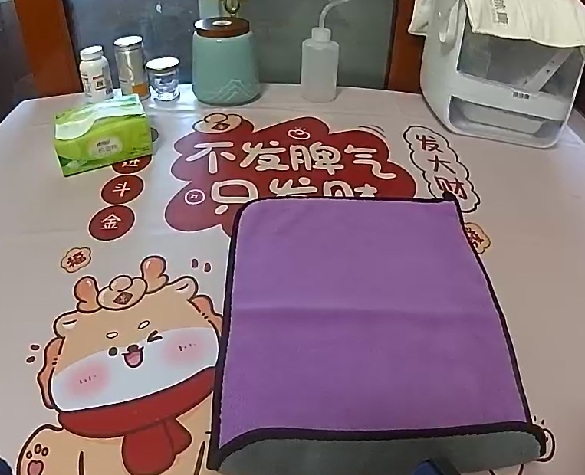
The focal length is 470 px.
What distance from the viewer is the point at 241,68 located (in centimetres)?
73.8

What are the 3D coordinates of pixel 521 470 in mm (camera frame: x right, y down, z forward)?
(215, 191, 348)

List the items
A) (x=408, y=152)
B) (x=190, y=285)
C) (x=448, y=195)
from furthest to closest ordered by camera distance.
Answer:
(x=408, y=152)
(x=448, y=195)
(x=190, y=285)

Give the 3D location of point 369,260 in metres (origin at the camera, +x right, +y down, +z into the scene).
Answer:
(0.084, 0.024, 0.513)

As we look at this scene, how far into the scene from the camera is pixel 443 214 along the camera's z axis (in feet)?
1.918

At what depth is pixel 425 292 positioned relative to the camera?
0.486 meters

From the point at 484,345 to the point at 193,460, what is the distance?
0.989 ft

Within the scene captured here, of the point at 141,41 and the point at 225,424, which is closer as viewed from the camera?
the point at 225,424

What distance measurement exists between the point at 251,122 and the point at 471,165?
13.73 inches

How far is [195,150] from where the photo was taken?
666 mm

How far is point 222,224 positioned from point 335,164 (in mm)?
202

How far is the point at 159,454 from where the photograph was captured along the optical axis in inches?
13.26

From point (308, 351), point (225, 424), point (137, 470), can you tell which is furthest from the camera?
point (308, 351)

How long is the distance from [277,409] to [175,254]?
0.216 meters

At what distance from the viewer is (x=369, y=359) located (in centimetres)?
41.8

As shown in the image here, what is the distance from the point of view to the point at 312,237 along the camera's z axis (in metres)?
0.533

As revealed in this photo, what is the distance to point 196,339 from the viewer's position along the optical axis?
0.425m

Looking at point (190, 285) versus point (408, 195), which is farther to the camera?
point (408, 195)

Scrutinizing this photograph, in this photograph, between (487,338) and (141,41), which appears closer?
(487,338)

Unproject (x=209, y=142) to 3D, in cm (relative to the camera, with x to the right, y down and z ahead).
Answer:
(-11.8, -14.4, 68.6)

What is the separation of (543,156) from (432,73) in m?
0.244

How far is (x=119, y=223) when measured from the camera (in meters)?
0.541

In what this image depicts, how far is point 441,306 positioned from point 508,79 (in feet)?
1.500
